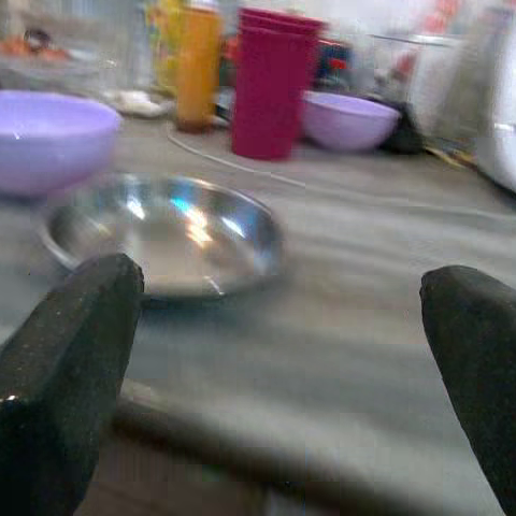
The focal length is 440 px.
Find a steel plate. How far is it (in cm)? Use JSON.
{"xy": [162, 230], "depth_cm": 30.4}
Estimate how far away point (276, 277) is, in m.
0.285
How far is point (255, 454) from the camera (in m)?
0.180
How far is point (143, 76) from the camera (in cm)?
78.5
